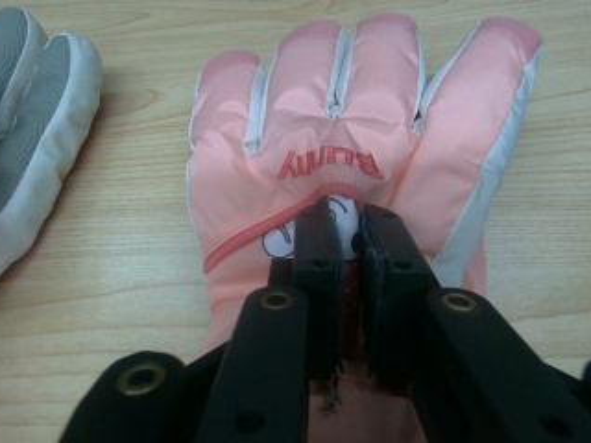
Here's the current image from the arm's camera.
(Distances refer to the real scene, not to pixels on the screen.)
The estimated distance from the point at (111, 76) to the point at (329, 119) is 14 cm.
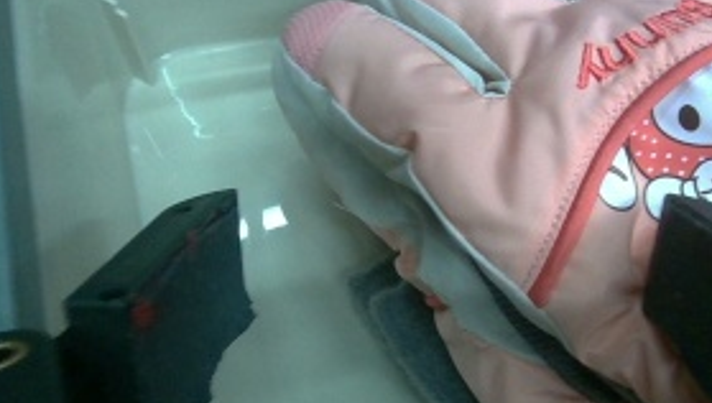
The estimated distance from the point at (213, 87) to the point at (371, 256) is 8 cm.
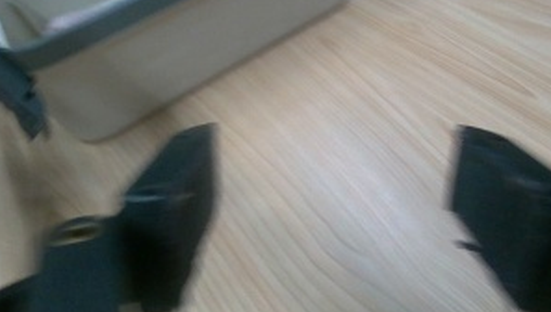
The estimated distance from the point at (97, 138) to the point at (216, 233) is 12 cm.
